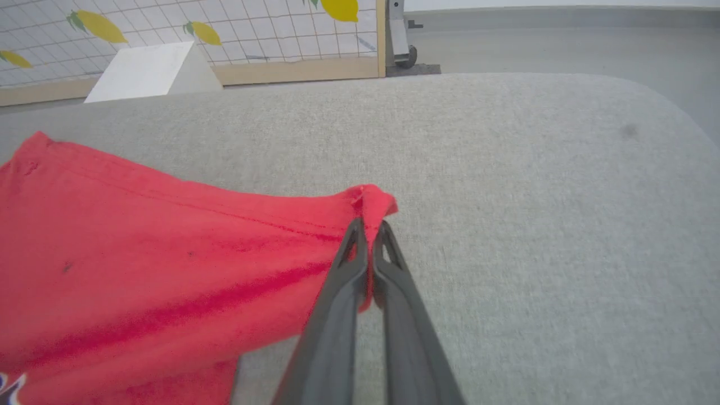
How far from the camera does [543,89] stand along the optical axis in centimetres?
23.1

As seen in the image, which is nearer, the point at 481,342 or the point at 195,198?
the point at 481,342

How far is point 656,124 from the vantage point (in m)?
0.210

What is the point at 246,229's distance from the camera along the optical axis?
16.0 centimetres

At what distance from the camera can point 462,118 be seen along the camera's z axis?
21.1cm

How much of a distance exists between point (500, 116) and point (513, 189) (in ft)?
0.223

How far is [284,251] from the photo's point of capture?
15.3cm

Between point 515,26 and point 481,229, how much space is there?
0.923 metres

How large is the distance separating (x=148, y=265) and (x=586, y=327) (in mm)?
237

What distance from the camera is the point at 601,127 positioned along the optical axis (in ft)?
0.675

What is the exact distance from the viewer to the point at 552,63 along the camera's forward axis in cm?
74.7

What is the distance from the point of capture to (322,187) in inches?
7.16

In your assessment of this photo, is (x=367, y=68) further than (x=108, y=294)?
Yes

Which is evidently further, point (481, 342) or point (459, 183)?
point (459, 183)

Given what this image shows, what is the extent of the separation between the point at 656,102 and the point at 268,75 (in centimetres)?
78.2

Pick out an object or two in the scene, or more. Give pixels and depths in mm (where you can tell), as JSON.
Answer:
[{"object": "lemon-patterned tiled wall", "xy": [224, 28], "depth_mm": 643}, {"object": "red hem", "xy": [372, 202]}, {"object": "garment", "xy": [140, 253], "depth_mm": 155}, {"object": "white block", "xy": [145, 71], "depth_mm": 632}]

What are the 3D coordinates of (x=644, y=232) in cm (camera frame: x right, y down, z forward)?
(17.6, 1.9, 16.4)

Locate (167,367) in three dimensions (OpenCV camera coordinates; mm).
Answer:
(-92, 79, 127)
